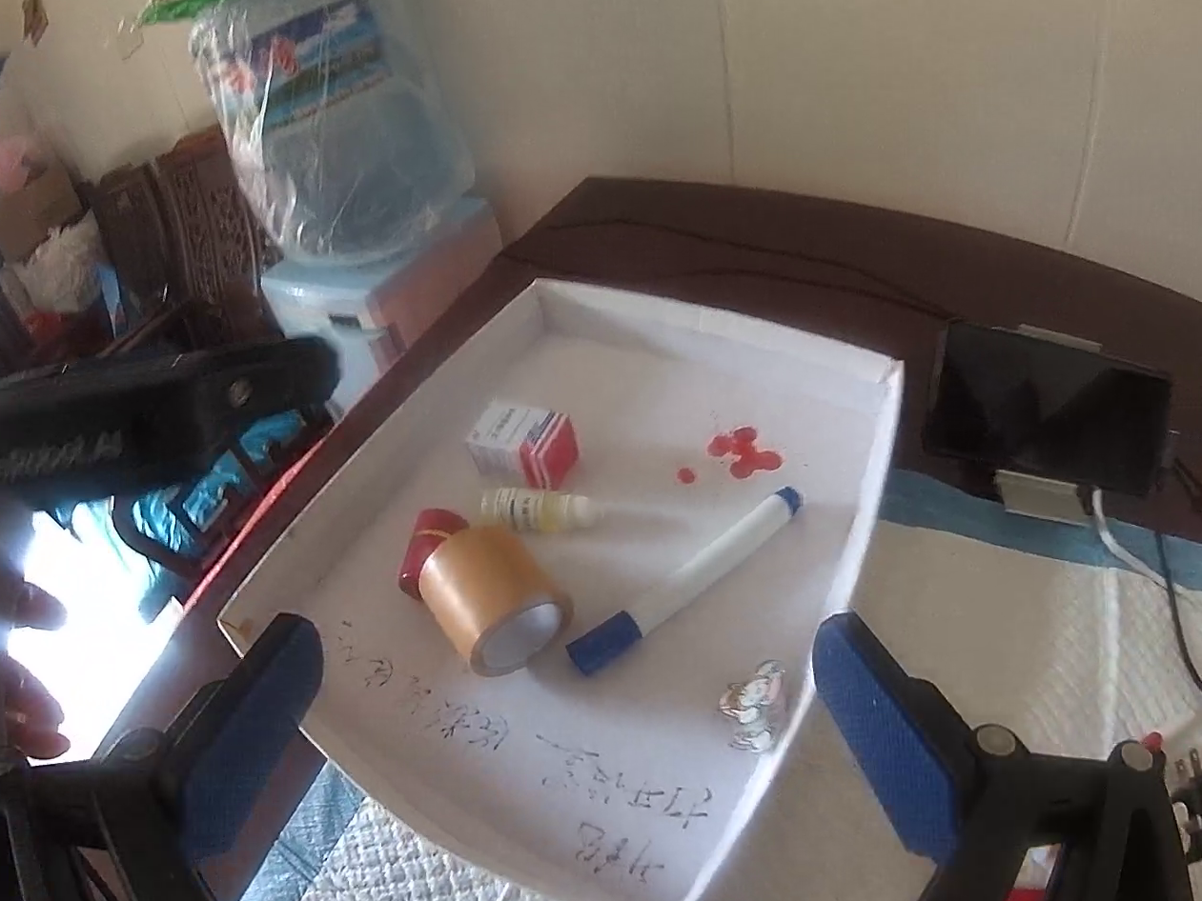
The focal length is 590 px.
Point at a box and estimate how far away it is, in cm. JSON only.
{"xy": [526, 442], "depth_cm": 30.0}
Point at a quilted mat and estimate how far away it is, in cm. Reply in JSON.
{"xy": [1049, 655], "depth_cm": 19.2}
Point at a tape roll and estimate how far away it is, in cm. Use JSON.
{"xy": [492, 595], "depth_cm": 22.3}
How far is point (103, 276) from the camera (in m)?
1.162
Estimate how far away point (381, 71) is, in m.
0.527
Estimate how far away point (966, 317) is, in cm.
35.8
